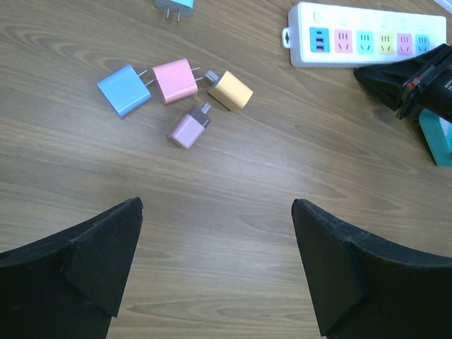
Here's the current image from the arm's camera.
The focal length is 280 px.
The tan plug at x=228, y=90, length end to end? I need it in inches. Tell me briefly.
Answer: The physical length of the tan plug at x=228, y=90 comes to roughly 2.3 inches.
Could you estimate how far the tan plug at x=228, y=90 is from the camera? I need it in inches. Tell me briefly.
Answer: Along the camera's viewing axis, the tan plug at x=228, y=90 is 12.8 inches out.
